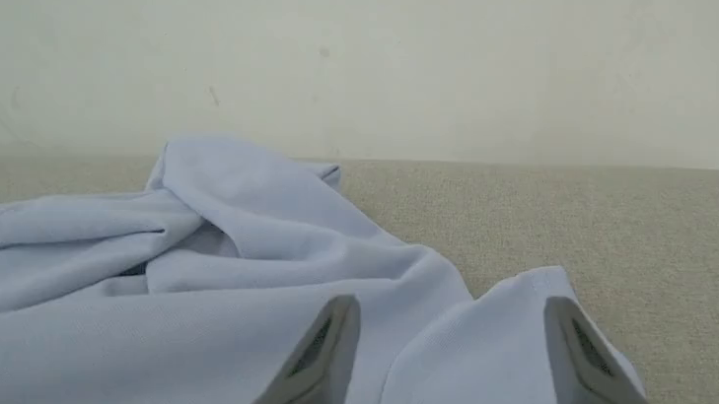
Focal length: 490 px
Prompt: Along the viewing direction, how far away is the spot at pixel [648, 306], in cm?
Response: About 23.6 centimeters

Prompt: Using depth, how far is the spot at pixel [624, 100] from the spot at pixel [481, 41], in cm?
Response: About 16.1 centimeters

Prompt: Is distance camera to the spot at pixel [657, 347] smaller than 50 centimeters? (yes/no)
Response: Yes

